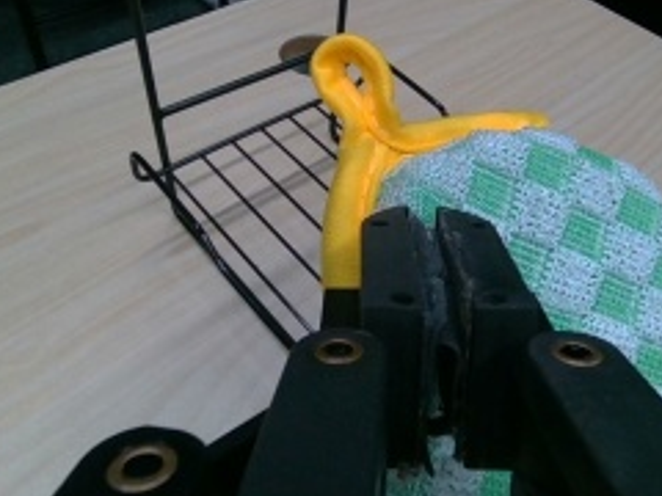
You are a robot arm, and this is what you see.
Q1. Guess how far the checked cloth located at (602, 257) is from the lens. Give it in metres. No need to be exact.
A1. 0.12 m

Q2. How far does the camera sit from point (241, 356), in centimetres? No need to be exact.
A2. 27 cm

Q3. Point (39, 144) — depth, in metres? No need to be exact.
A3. 0.34 m

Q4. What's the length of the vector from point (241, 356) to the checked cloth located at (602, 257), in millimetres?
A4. 181 mm

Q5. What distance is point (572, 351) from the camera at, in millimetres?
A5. 72 mm

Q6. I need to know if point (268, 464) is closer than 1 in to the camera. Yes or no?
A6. No

